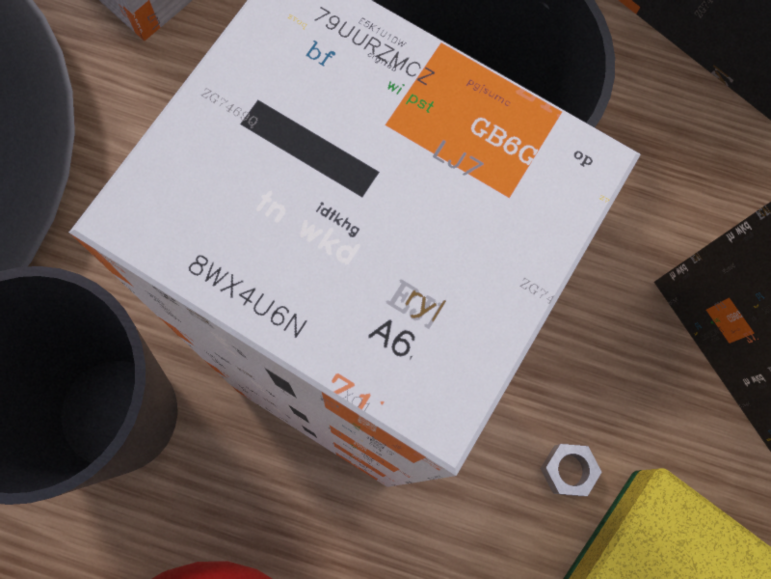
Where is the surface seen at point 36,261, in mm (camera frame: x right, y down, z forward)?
(-147, -12, 335)

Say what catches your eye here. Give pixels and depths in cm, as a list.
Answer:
- cup (73, 387): 31.9 cm
- nut (586, 463): 31.7 cm

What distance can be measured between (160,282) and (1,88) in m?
0.268

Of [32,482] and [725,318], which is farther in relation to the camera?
[725,318]

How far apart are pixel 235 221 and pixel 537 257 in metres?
0.049

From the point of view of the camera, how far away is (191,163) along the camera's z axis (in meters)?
0.130

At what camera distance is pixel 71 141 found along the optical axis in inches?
12.90

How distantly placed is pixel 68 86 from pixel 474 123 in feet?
0.836

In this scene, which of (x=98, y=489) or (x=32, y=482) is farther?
(x=98, y=489)

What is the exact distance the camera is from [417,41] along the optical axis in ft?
0.450

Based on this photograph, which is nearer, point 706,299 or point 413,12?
point 413,12

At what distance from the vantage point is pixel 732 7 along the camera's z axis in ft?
1.096

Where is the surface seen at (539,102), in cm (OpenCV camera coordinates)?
(2.6, -3.2, 13.5)

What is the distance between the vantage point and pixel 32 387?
11.48 inches

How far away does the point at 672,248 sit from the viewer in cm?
35.0

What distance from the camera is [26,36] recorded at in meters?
0.342

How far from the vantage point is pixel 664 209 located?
1.163ft

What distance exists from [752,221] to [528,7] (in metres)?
0.106
